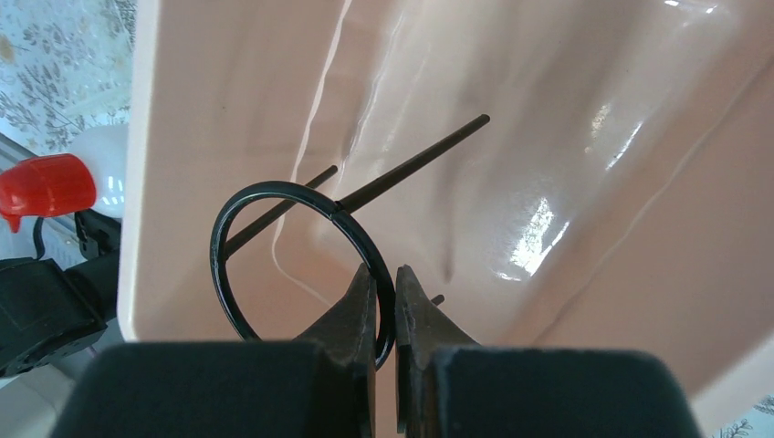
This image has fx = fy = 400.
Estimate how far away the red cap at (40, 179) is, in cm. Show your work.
True span ≈ 3.2 cm
Edges: (33, 158), (52, 216)
Apparent span = sqrt((52 - 33)^2 + (216 - 158)^2) = 61 px
Depth = focal length * true span / apparent span = 400 * 3.2 / 61 = 21.0 cm
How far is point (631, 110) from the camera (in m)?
0.208
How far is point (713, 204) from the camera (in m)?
0.139
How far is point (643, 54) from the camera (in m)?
0.198
